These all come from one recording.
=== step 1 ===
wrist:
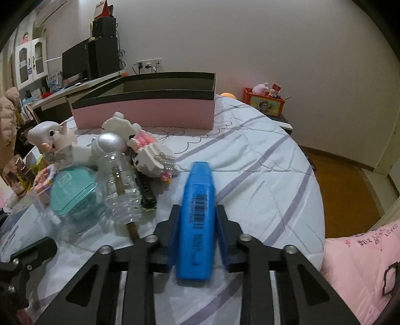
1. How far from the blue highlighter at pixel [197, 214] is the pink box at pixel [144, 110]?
My estimate is 7.3 inches.
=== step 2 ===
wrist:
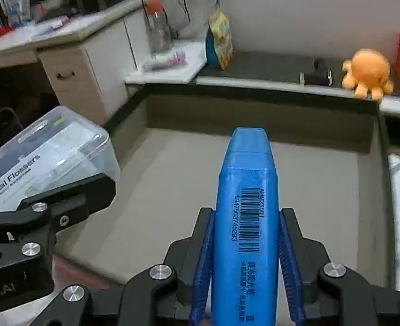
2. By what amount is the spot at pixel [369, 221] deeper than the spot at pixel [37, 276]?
I'd say 4.6 inches.
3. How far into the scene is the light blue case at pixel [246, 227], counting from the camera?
The depth is 4.0 inches.
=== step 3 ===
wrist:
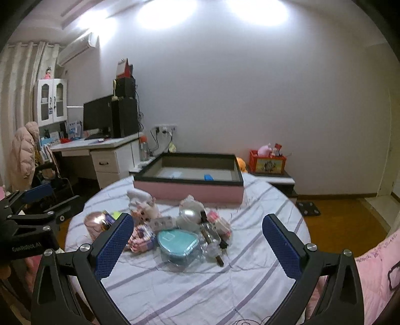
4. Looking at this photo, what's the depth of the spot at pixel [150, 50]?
Its depth is about 47.9 inches.
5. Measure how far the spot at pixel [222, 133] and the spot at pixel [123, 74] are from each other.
About 44.5 inches, straight-line.
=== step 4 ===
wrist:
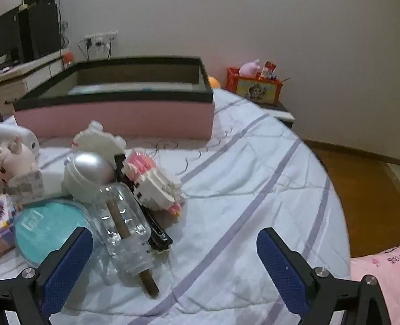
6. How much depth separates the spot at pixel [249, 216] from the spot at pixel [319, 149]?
It's 60.5 inches deeper.
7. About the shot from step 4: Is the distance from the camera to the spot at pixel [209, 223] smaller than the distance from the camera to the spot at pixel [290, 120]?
Yep.
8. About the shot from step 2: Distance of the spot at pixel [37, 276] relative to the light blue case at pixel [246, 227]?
The distance is about 3.0 inches.
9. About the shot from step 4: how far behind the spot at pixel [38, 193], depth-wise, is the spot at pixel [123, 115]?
The spot at pixel [123, 115] is farther by 4.3 inches.
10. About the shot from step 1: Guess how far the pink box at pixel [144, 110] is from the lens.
I'd say 8.4 inches.
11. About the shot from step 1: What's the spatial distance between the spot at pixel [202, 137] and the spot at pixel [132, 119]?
approx 4.7 inches
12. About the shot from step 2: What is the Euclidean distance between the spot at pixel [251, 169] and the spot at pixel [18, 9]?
89.4 inches
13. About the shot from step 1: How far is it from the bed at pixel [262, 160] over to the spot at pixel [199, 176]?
Roughly 3.5 inches.
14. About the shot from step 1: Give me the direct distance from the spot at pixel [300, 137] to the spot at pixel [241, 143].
Best guess: 64.6 inches.
